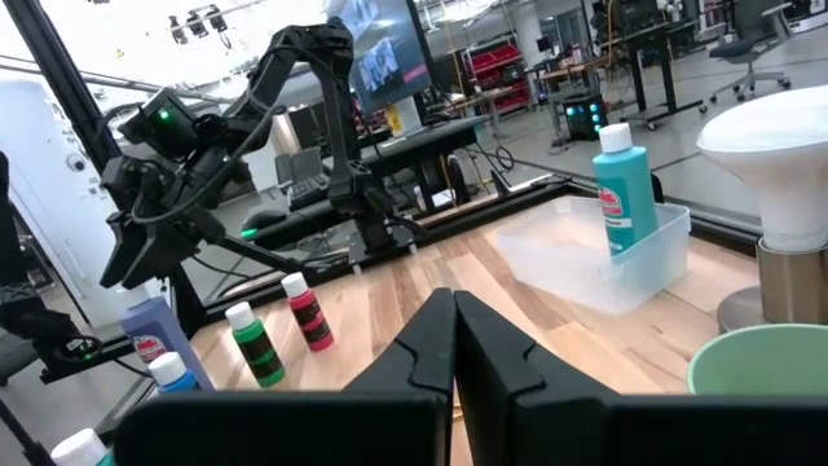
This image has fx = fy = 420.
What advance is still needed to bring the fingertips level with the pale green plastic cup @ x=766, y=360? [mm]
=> 59
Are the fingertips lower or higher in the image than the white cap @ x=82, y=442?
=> Higher.
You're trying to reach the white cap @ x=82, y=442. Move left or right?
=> left
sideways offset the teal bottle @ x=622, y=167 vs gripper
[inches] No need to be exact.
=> 7 right
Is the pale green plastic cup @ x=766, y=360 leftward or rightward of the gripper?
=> right
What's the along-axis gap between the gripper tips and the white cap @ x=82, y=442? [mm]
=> 139
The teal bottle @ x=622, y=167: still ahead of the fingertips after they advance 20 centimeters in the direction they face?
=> Yep.
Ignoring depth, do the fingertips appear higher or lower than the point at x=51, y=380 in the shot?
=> Higher.
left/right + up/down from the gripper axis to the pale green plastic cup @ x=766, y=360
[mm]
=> 148 right, then 63 down
